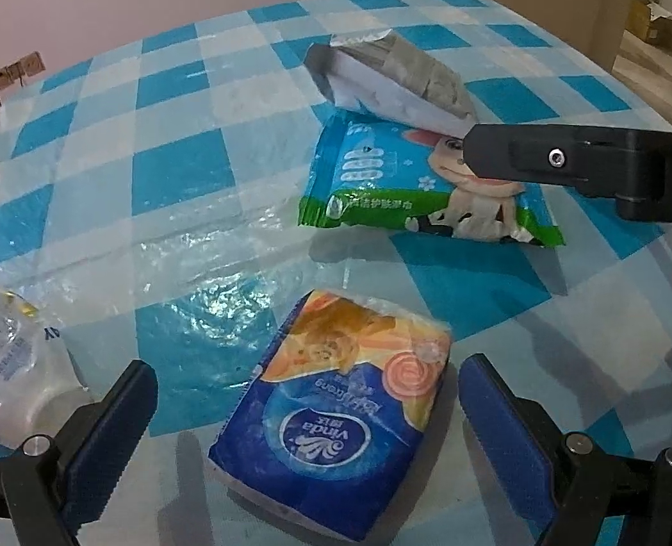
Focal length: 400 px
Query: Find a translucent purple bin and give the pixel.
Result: The camera can't see the translucent purple bin from here.
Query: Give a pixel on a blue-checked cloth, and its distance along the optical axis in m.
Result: <198, 169>, 0.193 meters
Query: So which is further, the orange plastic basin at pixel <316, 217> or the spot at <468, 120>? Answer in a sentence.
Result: I don't see an orange plastic basin.
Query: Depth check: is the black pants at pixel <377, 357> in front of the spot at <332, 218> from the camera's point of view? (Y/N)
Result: I can't see the black pants here.
